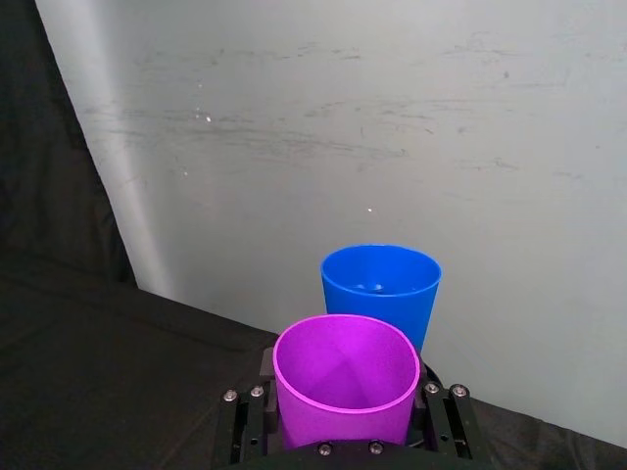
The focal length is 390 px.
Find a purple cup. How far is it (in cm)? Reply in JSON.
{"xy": [347, 369], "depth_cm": 14.0}
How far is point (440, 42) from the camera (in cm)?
50.2
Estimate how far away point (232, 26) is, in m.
0.628
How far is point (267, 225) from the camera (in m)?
0.768
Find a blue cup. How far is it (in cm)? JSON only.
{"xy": [386, 283], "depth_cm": 23.2}
